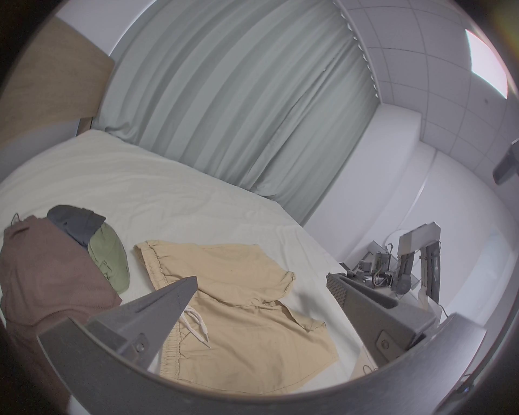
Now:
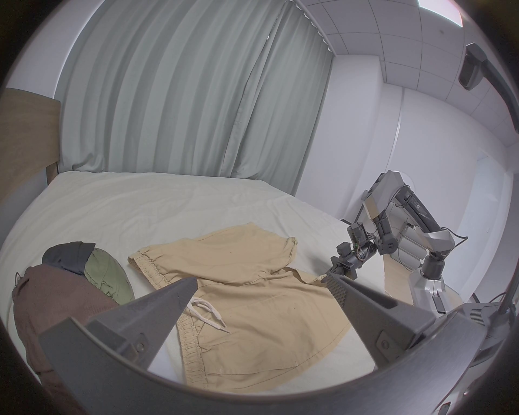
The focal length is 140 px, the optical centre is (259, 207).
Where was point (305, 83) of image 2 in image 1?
[346, 123]
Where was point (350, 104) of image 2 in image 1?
[382, 154]
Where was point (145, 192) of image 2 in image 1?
[167, 181]
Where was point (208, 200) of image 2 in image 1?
[223, 208]
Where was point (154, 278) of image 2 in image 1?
[155, 275]
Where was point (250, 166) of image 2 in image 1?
[271, 186]
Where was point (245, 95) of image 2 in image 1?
[287, 119]
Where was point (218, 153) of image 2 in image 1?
[245, 165]
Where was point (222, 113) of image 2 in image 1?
[261, 129]
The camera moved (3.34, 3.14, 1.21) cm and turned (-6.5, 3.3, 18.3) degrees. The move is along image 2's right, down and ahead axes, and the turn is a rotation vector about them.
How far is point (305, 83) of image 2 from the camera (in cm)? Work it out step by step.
Same point in image 1: (346, 123)
Lens distortion: too large to triangulate
Depth by eye ≈ 142.6 cm
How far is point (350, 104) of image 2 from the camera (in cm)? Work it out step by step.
Same point in image 1: (382, 154)
Lens distortion: too large to triangulate
Depth by eye ≈ 167.2 cm
